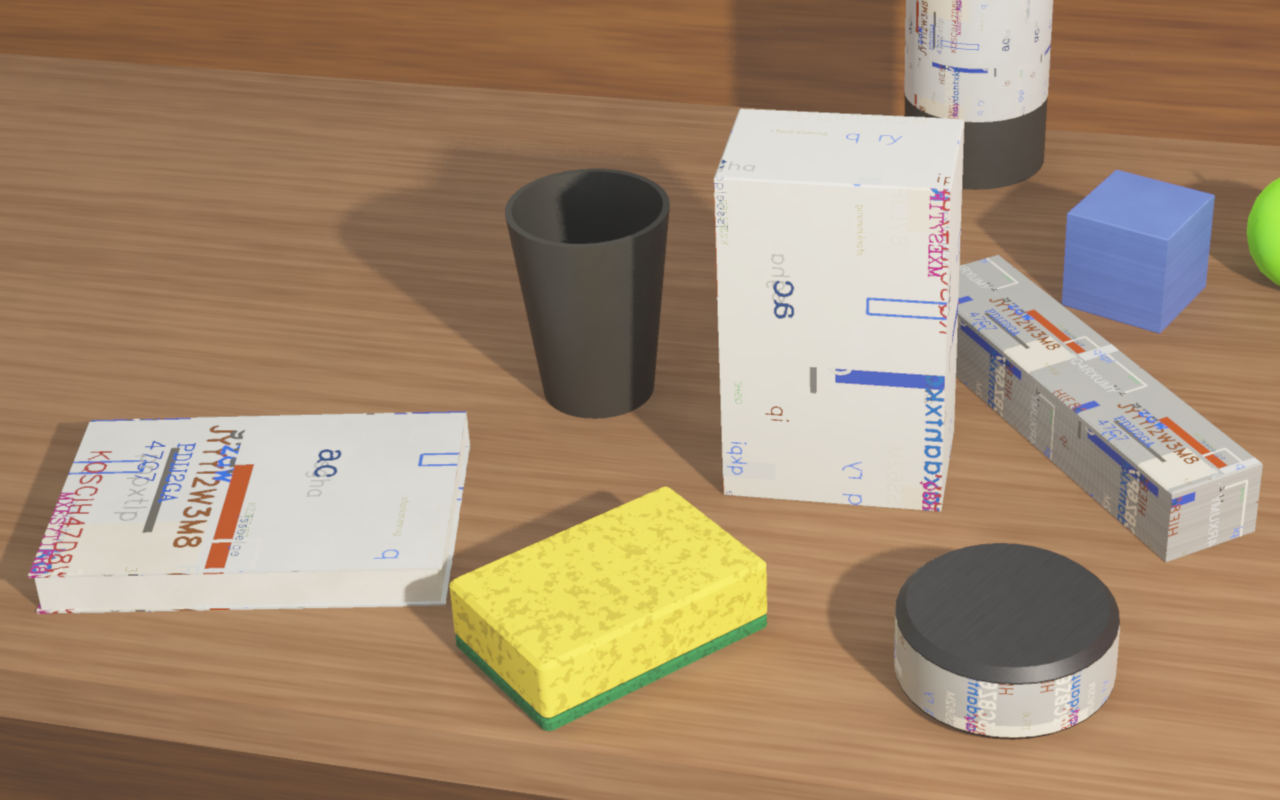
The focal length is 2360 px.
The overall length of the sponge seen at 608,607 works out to 114 mm.
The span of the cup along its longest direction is 113 mm.
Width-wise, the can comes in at 83 mm.
